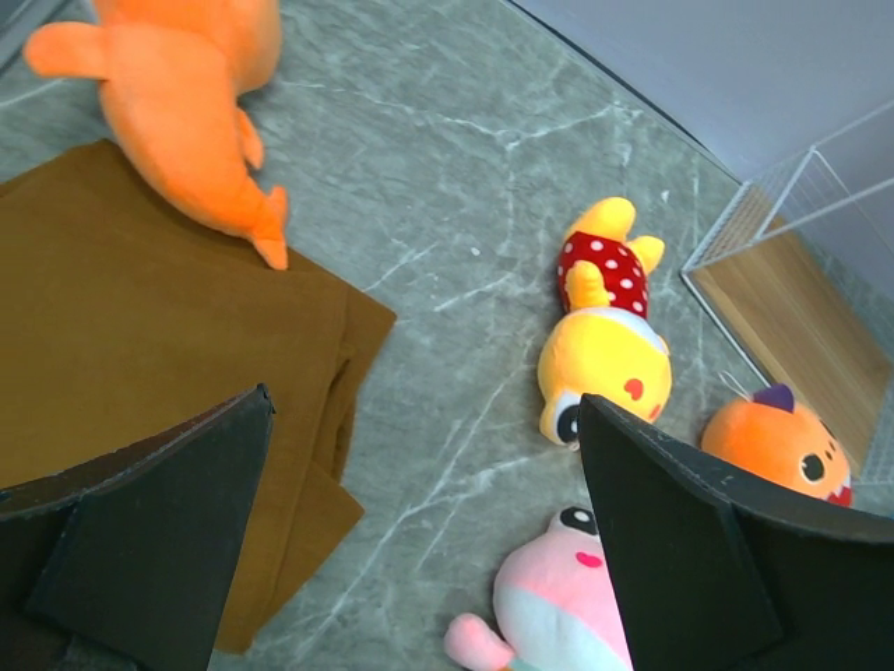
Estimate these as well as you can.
Left/right offset of the brown cloth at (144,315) with respect to the end effector? (Unit: centimetres) -> Left 14.4 centimeters
Looking at the image, how far left or right of the fingertips is the pink stuffed toy at (553,594)? (Unit: centimetres) -> Right 7.2 centimeters
Suppose you drive the end effector forward by 6.9 centimeters. Would you still come up short of the brown cloth? -> Yes
Along the line the hand is pointing, how far ahead of the fingertips does the yellow toy at (604,350) lie? (Unit: centimetres) -> 15.1 centimeters
How much further along its pointing direction must the tool tip go to reach the level of the pink stuffed toy at (553,594)? (Unit: centimetres) -> 1.1 centimeters
Relative to where the hand is now, is the yellow toy at (604,350) left or right? -> Right
